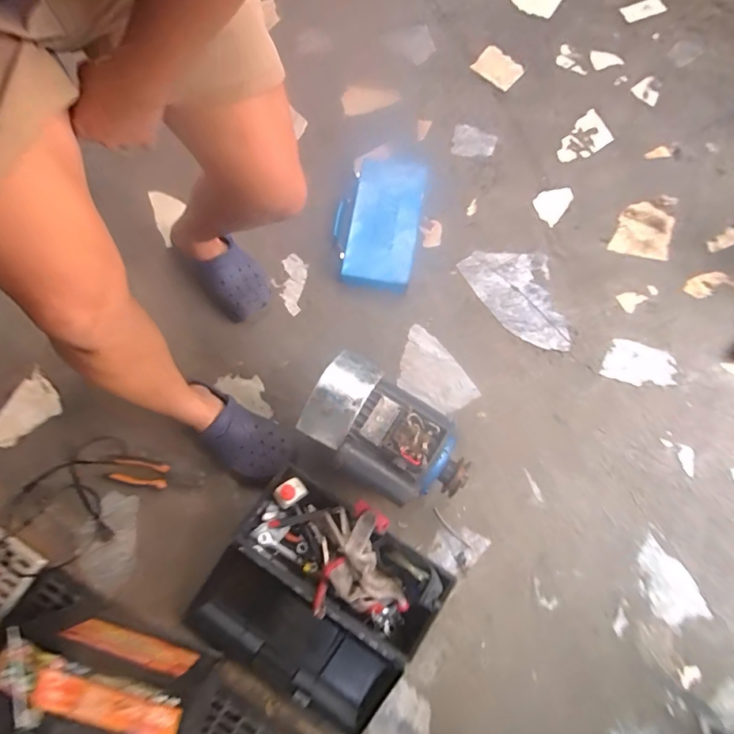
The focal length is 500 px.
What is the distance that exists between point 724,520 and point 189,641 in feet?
3.518

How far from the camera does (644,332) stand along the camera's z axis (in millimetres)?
1122

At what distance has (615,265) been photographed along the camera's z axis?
1.168m

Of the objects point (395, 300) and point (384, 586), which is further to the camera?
point (395, 300)

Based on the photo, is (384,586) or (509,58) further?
(509,58)

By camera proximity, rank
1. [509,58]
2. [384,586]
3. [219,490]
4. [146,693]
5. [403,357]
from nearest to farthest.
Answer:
[146,693]
[384,586]
[219,490]
[403,357]
[509,58]

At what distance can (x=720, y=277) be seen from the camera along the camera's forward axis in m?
1.176

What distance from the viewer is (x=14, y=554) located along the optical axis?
911 mm

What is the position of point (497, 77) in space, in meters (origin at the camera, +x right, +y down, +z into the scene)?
(0.340, -0.759, 1.330)

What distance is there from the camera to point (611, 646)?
3.090 feet

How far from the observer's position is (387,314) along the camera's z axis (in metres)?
1.107

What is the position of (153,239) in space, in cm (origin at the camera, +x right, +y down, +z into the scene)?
(-48.8, -29.0, 112.4)

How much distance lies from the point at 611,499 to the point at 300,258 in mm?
846

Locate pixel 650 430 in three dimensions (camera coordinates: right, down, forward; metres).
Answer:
(0.596, 0.135, 1.057)

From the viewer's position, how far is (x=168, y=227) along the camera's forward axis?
45.36 inches

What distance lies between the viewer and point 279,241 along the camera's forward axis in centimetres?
116.0

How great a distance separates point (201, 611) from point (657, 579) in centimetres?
88.8

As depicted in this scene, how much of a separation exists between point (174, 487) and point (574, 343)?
0.914 m

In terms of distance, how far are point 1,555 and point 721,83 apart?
2.032 m

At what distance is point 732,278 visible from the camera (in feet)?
3.836

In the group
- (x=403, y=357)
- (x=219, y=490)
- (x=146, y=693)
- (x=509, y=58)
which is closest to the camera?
(x=146, y=693)

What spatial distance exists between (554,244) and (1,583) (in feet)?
4.382

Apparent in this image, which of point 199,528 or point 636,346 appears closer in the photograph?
point 199,528
